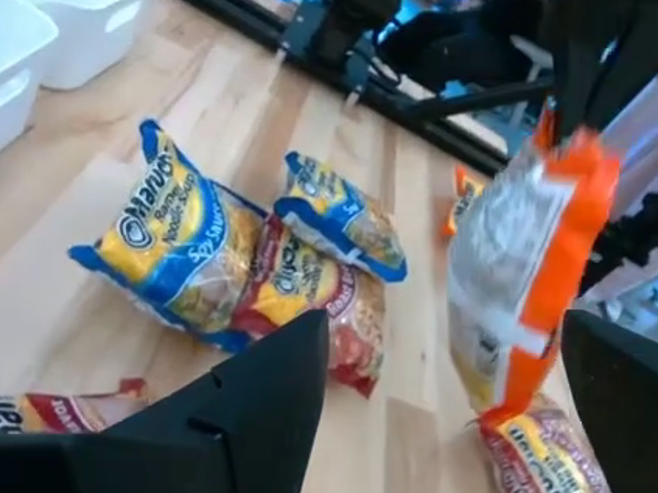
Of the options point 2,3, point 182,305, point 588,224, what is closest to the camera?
point 588,224

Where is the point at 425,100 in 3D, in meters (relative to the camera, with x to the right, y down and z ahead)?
(0.141, -0.212, 0.719)

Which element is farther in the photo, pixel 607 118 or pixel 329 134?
pixel 329 134

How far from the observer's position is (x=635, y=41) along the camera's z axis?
8.25 inches

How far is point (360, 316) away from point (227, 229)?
0.369 ft

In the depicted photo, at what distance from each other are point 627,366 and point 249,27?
0.687 m

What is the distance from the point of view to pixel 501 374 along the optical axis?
0.219 m

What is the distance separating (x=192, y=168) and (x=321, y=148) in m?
0.229

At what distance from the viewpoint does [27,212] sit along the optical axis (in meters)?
0.351

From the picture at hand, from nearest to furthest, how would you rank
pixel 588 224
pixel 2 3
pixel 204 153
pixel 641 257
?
pixel 588 224, pixel 2 3, pixel 204 153, pixel 641 257

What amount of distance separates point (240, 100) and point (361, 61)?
22.9cm

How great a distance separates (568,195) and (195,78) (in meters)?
0.455

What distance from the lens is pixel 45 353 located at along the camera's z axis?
29.6cm

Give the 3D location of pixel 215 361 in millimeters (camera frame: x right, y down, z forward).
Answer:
(-72, 75, 340)

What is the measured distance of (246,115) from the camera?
55.6 centimetres

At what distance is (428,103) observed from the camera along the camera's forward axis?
0.716 meters

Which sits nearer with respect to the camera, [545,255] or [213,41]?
[545,255]

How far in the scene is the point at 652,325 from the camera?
9.574 ft

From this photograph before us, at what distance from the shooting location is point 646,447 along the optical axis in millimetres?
71

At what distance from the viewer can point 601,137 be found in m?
0.229

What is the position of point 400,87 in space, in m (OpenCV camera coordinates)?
(0.118, -0.259, 0.812)

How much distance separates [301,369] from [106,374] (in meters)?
0.251

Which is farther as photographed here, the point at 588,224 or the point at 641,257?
the point at 641,257
